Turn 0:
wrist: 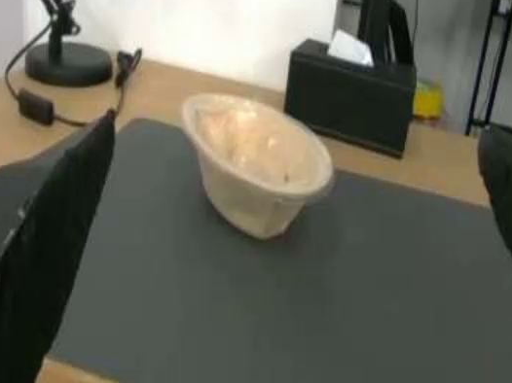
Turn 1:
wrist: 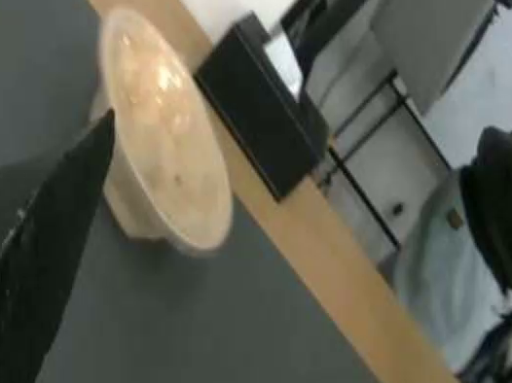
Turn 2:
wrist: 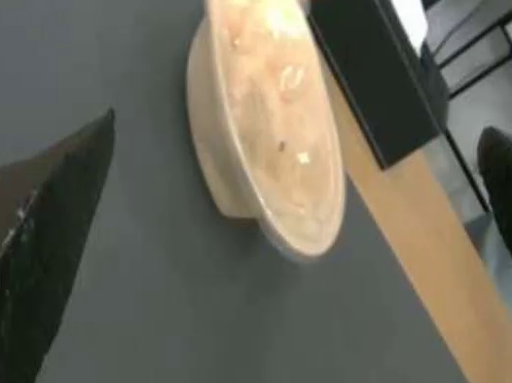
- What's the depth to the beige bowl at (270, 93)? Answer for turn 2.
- approximately 40.8 cm
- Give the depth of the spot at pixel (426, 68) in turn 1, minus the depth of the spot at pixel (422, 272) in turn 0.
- 145.7 cm
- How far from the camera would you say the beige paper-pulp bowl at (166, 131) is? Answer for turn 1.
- approximately 49.1 cm
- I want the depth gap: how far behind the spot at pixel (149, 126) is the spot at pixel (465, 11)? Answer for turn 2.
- approximately 261.0 cm
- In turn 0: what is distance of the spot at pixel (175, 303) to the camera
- approximately 40.7 cm
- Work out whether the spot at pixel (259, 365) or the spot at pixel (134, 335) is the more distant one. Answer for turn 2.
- the spot at pixel (259, 365)
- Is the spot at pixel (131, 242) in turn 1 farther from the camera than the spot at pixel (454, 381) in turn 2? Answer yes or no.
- no
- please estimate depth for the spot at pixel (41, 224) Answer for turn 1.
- approximately 9.4 cm
